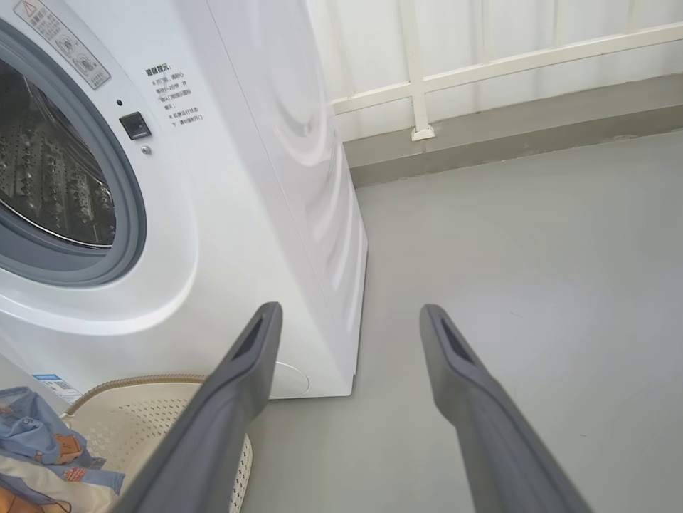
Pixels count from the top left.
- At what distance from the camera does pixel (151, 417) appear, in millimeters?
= 535
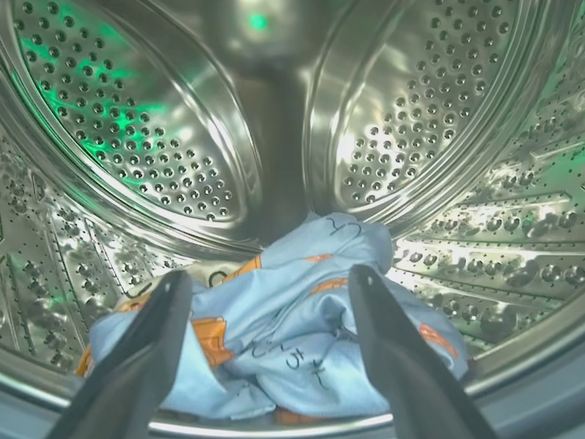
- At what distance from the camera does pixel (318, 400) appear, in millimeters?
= 190
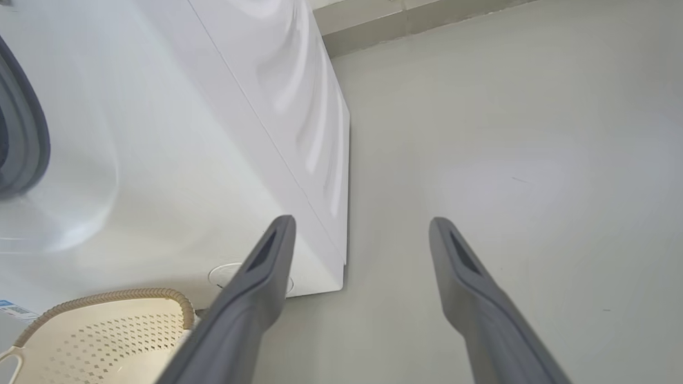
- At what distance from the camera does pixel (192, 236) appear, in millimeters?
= 349
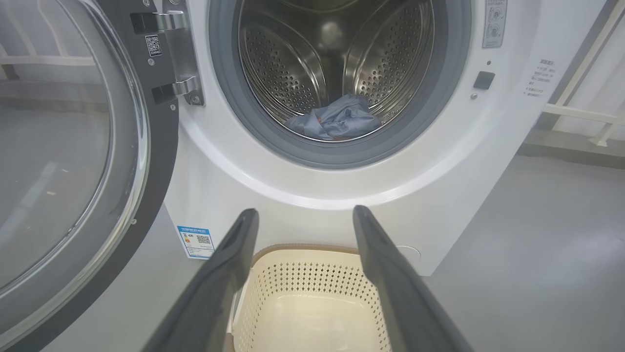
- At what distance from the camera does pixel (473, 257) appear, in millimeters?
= 681
